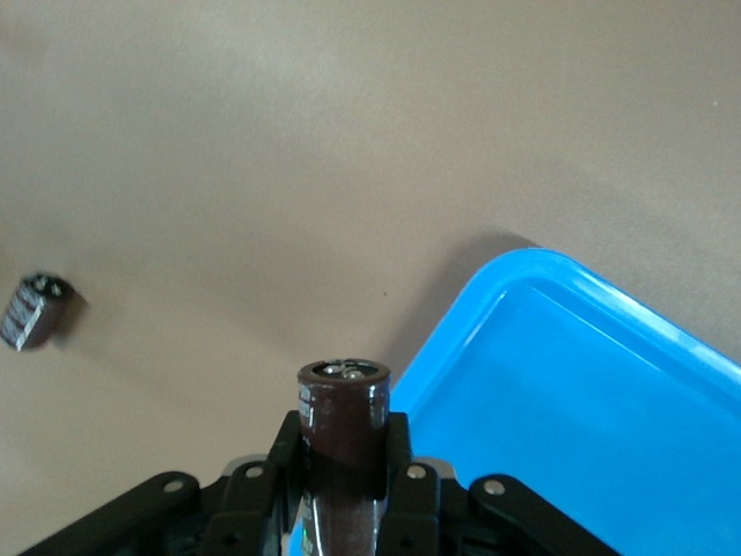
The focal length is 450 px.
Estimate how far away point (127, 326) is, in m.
0.31
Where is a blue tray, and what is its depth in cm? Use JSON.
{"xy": [551, 382], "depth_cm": 26.2}
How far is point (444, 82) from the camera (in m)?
0.24
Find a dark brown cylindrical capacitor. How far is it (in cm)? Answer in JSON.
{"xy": [42, 298], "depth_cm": 28.8}
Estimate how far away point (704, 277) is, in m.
0.24
